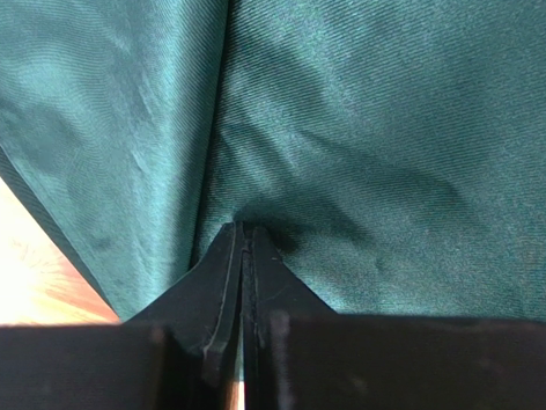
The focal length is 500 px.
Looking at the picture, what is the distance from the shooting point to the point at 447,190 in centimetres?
11.3

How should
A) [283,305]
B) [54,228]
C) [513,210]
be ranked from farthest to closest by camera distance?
[54,228] > [513,210] > [283,305]

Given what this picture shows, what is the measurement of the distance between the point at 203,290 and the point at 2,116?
0.414ft

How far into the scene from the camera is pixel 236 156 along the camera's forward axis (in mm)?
136

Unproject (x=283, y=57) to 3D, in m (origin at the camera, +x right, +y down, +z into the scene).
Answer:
(0.002, -0.034, 0.112)

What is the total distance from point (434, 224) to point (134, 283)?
0.371ft

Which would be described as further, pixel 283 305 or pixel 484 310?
pixel 484 310

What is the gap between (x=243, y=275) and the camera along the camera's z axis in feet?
0.35

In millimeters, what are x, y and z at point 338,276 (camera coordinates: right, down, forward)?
(18, 20, 143)

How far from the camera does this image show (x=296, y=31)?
107mm

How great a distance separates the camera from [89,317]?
0.27 metres

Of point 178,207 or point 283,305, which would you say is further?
point 178,207

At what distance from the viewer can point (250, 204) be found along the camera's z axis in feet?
0.47

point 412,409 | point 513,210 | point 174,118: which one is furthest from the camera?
point 174,118

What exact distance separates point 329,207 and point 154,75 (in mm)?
57

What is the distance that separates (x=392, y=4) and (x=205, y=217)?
8.6 centimetres

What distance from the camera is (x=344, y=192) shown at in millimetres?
125

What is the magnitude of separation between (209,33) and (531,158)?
0.07m

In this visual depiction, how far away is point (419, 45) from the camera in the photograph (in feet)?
0.32

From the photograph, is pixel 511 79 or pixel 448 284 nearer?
pixel 511 79

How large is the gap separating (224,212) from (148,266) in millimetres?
41

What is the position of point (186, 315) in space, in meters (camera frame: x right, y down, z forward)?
(-0.014, 0.018, 0.081)

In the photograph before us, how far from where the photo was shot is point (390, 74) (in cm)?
10.3
